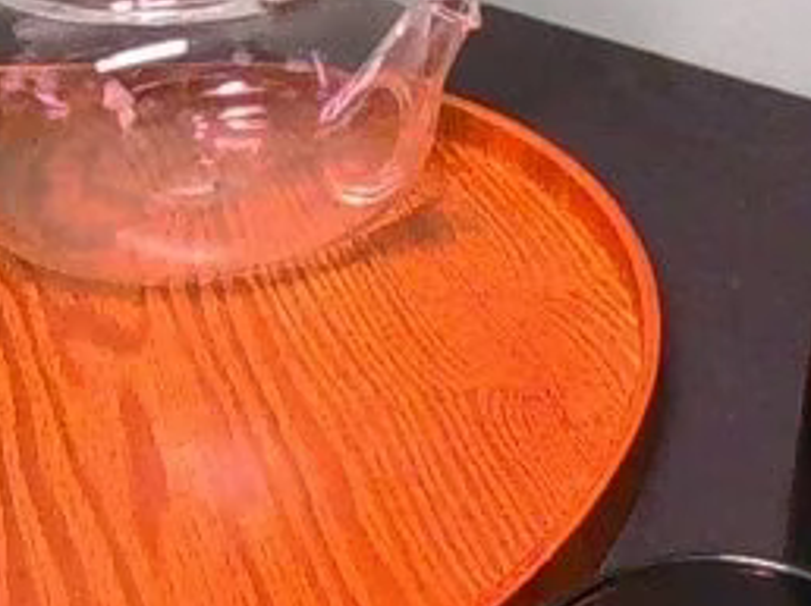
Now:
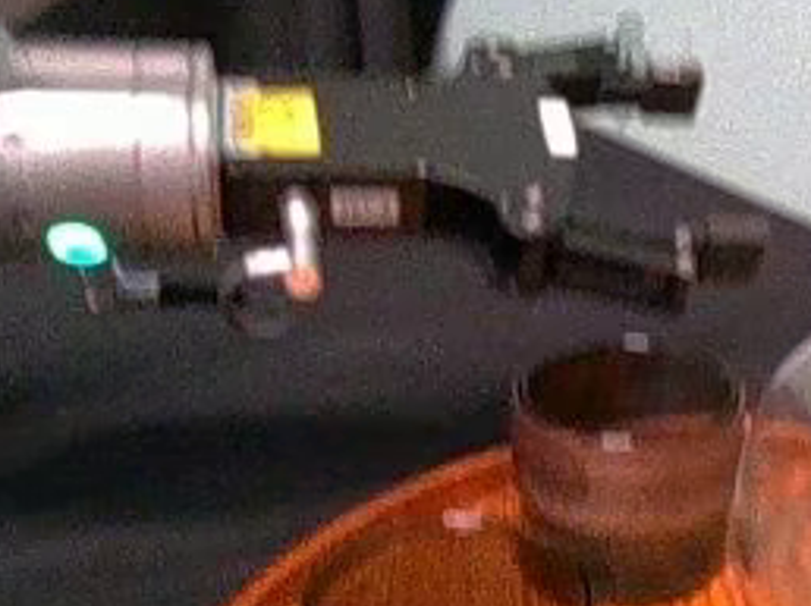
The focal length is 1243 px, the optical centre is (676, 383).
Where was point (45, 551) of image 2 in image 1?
out of view
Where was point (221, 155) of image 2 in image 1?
out of view
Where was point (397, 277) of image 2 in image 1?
out of view
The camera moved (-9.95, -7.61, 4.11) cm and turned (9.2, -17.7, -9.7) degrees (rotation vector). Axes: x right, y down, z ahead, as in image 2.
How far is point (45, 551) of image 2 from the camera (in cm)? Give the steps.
Same point in image 1: out of view, so can't triangulate
Estimated depth ~ 38.9 cm
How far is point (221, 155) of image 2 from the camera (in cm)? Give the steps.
Same point in image 1: out of view, so can't triangulate
Estimated depth ~ 32.3 cm
